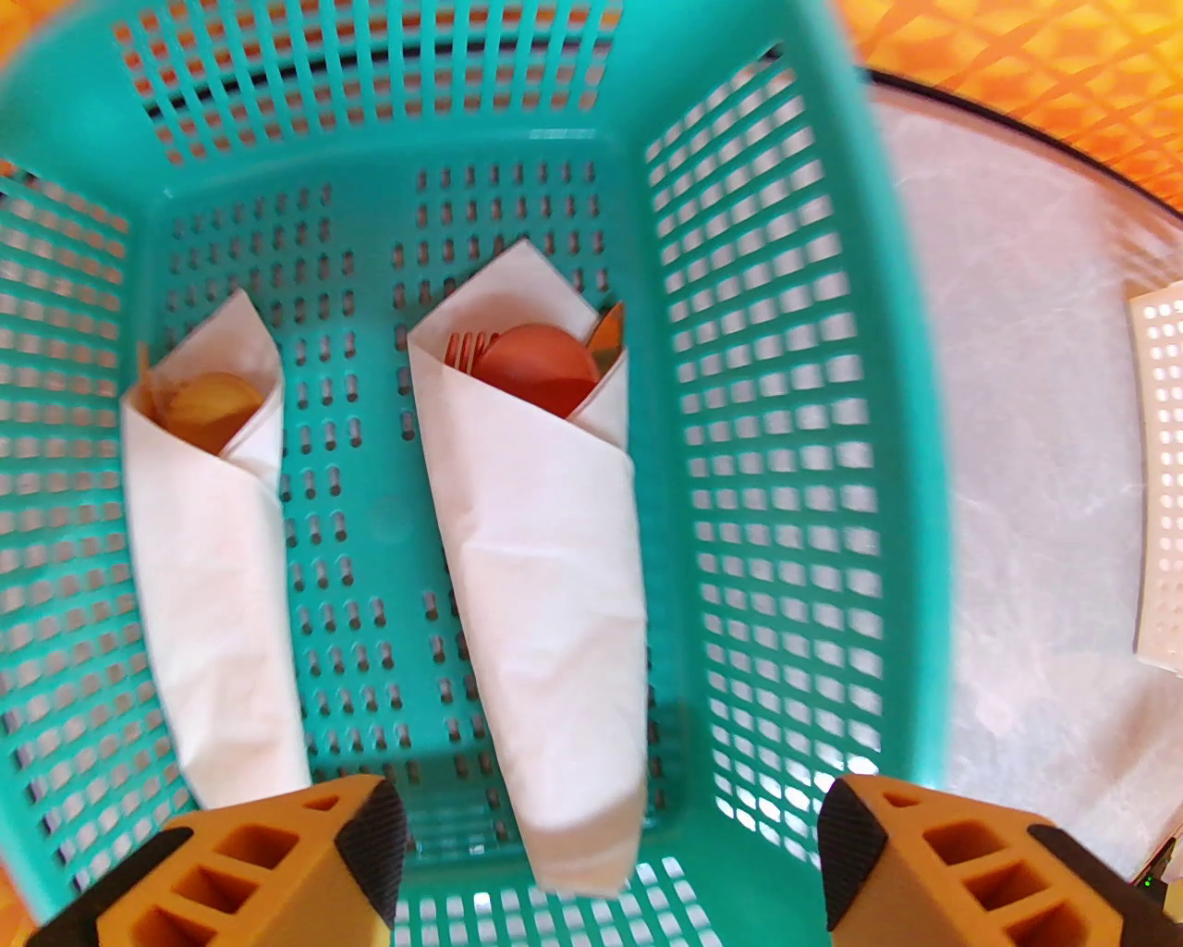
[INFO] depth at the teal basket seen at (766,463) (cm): 17.4
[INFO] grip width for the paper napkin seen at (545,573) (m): 0.060
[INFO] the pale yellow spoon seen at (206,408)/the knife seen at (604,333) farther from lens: knife
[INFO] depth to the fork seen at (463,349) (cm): 19.3
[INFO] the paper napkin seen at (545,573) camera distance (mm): 182
